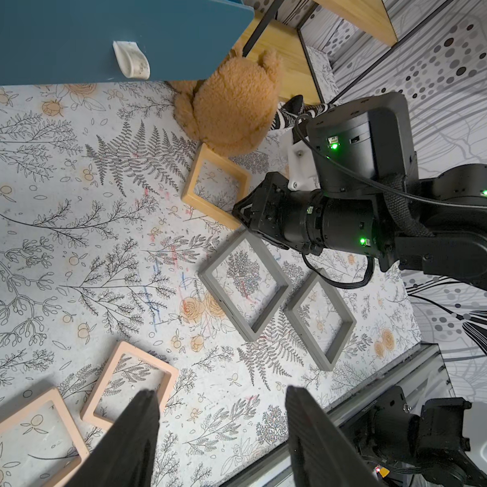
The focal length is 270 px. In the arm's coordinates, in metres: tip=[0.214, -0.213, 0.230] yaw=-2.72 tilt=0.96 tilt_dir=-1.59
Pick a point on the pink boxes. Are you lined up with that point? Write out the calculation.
Pink boxes: pixel (126, 350)
Going straight down, the gripper lands at: (103, 370)
Offset right in the picture: about 0.018 m
Offset up in the picture: about 0.017 m
Picture right, in the arm's axes = (cos(yaw), sin(yaw)) = (cos(-2.72), sin(-2.72)) = (-0.912, -0.409)
Picture up, in the arm's axes = (-sin(yaw), cos(yaw)) = (0.409, -0.912)
Move = offset right * picture right + offset up * picture up = 0.018 * (-0.912, -0.409) + 0.017 * (0.409, -0.912) = (-0.009, -0.023) m
Target = tip + move = (0.214, -0.213) + (-0.009, -0.023) = (0.205, -0.236) m
Distance to move = sqrt((-0.009)^2 + (-0.023)^2) = 0.025 m
Lined up (within 0.02 m)? 0.025 >= 0.02, so no
